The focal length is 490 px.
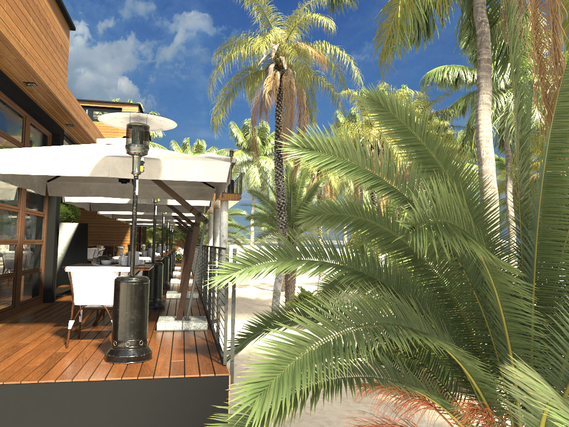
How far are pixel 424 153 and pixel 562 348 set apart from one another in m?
1.93

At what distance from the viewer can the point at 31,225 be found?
7.49m

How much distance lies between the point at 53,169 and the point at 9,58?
151 centimetres

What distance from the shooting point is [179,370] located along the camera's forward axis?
401 cm

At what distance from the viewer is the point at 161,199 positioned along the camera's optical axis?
27.1ft

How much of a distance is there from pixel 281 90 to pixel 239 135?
32.7 metres

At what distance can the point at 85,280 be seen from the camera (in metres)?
4.80

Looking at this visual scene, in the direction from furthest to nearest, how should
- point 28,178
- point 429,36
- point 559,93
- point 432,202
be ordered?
point 429,36 > point 28,178 > point 559,93 > point 432,202

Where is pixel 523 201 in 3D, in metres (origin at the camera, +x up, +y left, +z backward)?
(0.02, -1.88, -3.88)

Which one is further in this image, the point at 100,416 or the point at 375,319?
the point at 100,416

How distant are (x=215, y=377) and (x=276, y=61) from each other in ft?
58.4

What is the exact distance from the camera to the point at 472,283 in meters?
3.82

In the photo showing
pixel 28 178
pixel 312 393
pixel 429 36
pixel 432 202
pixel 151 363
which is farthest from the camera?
pixel 429 36

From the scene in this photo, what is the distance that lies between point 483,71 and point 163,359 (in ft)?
32.4

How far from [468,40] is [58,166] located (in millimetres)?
12626

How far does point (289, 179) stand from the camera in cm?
2086

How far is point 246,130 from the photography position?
5239 cm

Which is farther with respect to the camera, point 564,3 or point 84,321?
point 564,3

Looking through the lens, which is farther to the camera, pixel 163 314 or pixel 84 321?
pixel 163 314

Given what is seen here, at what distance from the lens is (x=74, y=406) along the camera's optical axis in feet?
12.0

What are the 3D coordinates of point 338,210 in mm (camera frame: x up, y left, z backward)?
(-74, -577, -5304)

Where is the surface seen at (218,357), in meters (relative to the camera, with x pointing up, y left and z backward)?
(-1.39, 0.60, -4.48)

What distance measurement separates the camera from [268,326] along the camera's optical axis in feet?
15.7
